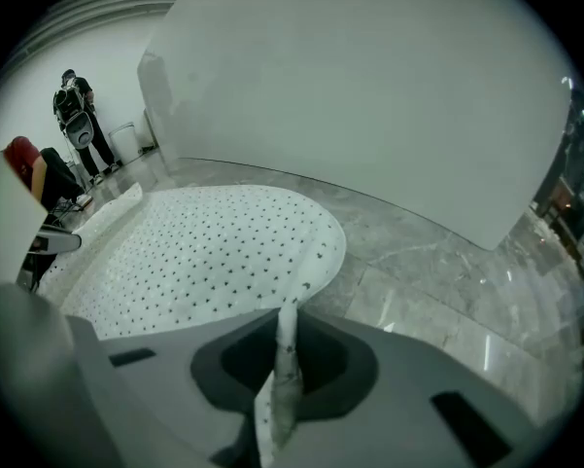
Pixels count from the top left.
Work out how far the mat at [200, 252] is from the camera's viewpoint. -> 14.9cm
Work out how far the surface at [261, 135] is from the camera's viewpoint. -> 26.9cm
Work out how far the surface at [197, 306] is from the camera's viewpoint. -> 11.7cm
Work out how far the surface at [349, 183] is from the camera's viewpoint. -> 23.7cm
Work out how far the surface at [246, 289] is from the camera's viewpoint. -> 12.7cm
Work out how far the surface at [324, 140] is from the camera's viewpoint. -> 21.3cm
